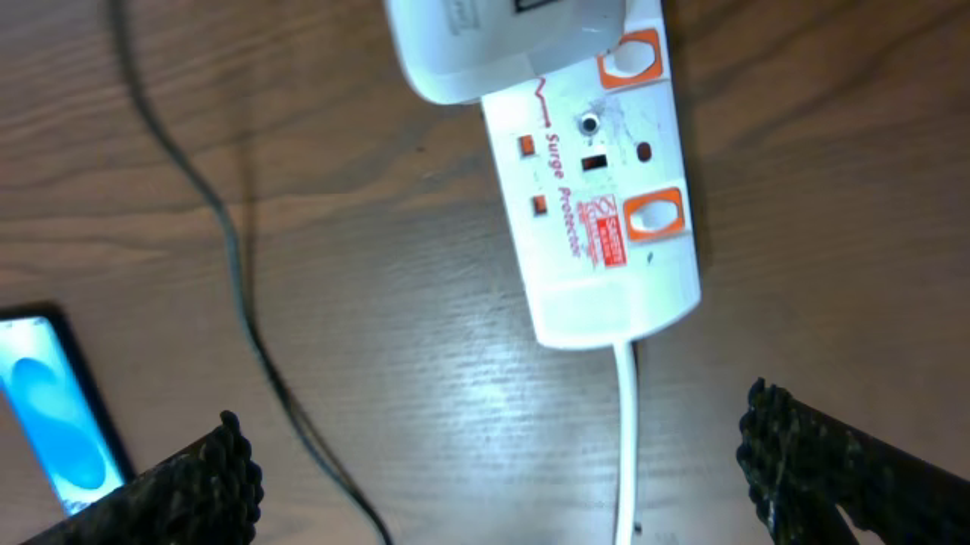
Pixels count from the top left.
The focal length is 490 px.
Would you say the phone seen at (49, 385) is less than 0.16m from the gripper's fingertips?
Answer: no
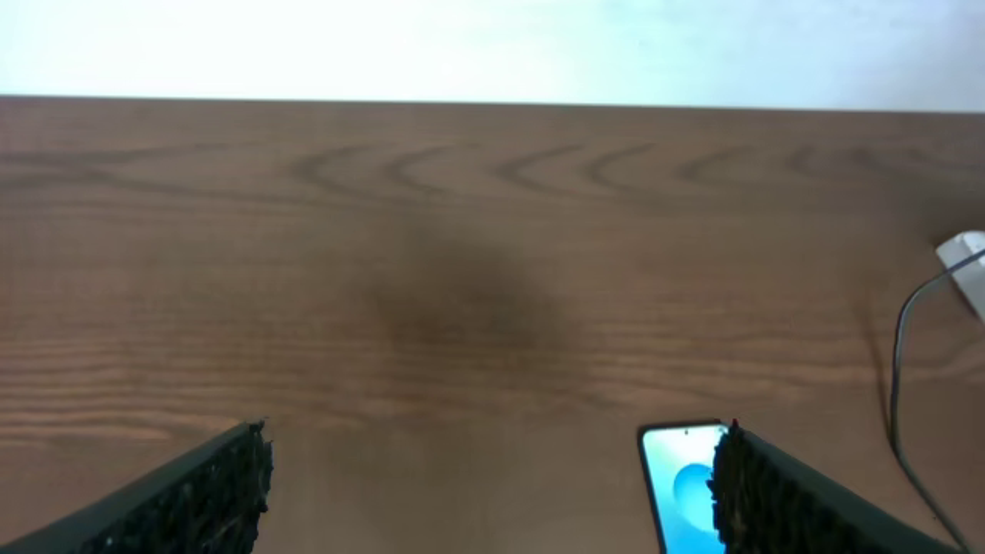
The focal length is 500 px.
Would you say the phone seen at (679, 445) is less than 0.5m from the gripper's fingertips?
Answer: yes
